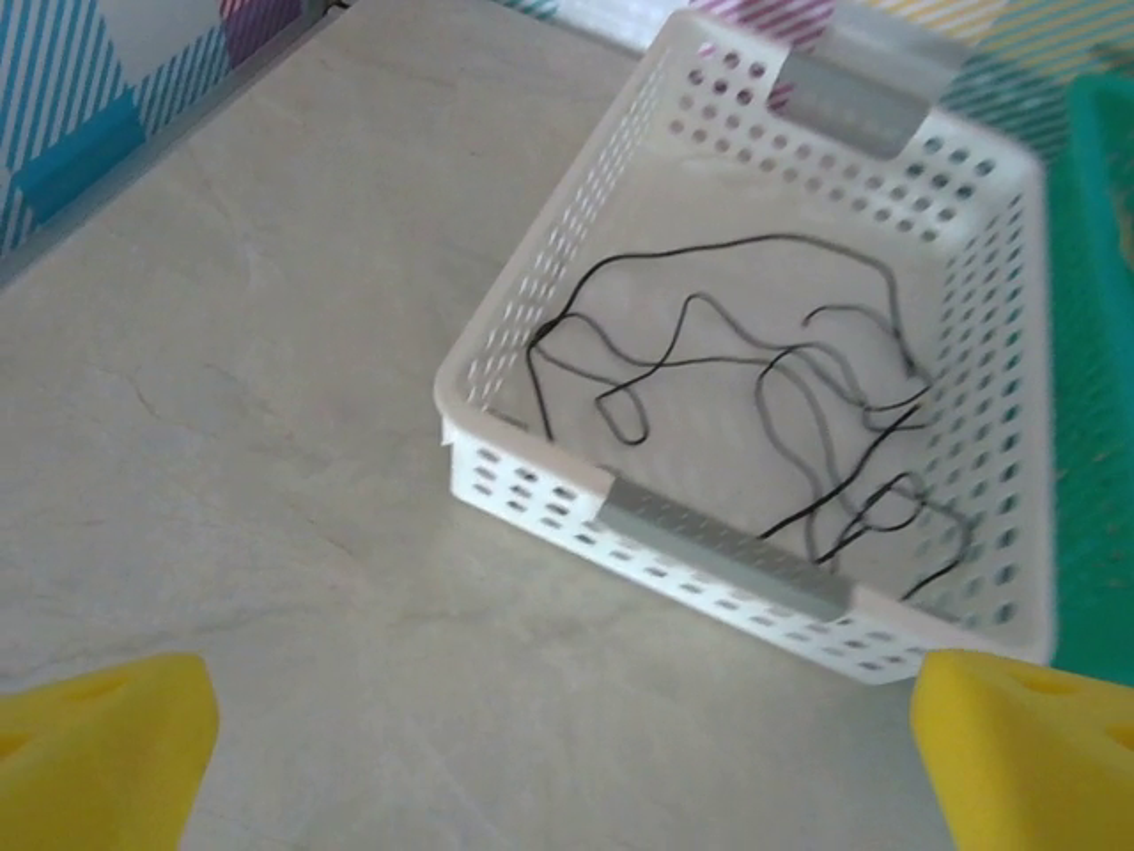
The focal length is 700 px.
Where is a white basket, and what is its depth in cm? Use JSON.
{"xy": [686, 163], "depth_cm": 42.1}
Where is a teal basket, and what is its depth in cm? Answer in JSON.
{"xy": [1092, 178], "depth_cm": 31.7}
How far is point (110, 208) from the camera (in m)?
0.333
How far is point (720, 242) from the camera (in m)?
0.394
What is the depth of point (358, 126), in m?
0.395
